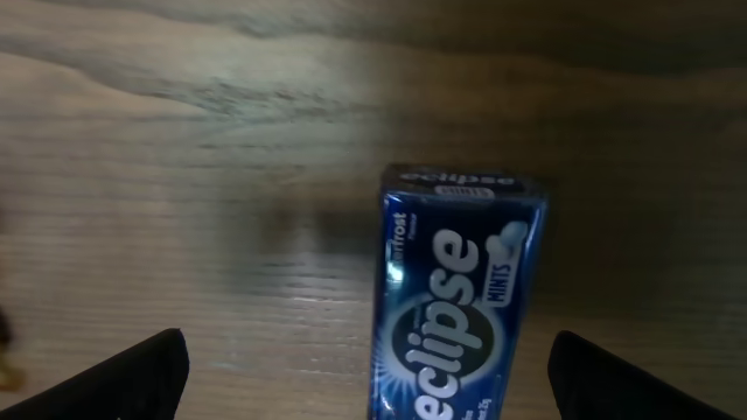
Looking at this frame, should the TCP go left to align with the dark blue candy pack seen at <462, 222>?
No
